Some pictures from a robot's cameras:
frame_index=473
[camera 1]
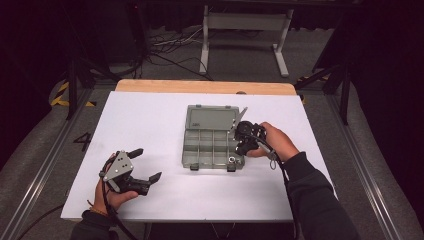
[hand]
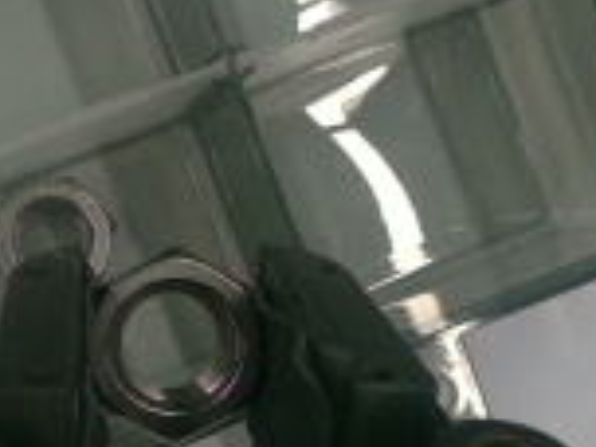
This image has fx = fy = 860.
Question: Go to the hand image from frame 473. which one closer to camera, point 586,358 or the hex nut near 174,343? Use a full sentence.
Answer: Of point 586,358 and the hex nut near 174,343, the camera is closer to the hex nut near 174,343.

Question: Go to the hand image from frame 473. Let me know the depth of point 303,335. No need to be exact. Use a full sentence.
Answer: Relative to the camera, point 303,335 sits at a depth of 0.08 metres.

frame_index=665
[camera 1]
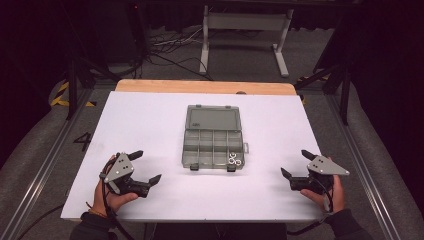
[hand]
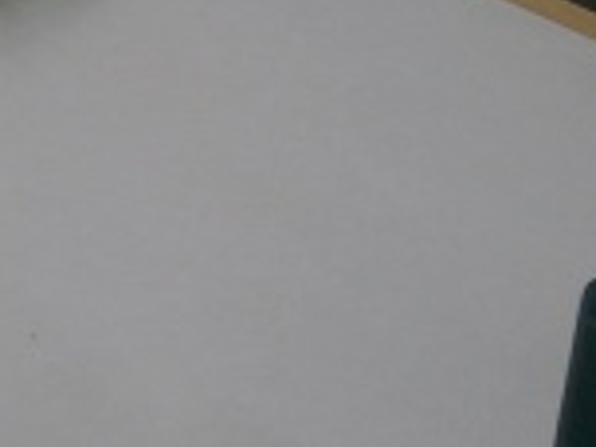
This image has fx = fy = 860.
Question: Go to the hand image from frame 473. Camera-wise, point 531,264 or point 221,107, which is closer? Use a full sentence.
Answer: The nearer to the camera, of point 531,264 and point 221,107, is point 221,107.

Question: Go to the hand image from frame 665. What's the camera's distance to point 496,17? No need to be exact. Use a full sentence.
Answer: The estimated depth of point 496,17 from the camera is 0.40 metres.

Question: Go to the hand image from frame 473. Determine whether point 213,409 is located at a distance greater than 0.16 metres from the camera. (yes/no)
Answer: No

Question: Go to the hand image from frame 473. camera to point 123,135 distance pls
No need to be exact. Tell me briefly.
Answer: The z-distance from the camera to point 123,135 is 0.15 metres.

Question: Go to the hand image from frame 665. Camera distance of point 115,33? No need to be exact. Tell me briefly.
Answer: The camera sees point 115,33 at a depth of 0.28 metres.

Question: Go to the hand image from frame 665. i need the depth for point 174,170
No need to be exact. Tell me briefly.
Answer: The range from the camera to point 174,170 is 0.23 metres.

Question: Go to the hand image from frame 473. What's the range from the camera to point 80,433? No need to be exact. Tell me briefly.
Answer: The camera is separated from point 80,433 by 0.07 metres.

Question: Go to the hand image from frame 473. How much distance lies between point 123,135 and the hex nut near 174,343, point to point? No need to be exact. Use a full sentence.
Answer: The straight-line distance between point 123,135 and the hex nut near 174,343 is 0.04 metres.

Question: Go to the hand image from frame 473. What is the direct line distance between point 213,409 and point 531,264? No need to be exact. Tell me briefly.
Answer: The 3D distance between point 213,409 and point 531,264 comes to 0.10 metres.

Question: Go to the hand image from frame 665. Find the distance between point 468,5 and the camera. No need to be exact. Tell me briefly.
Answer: Point 468,5 sits 0.40 metres from the camera.

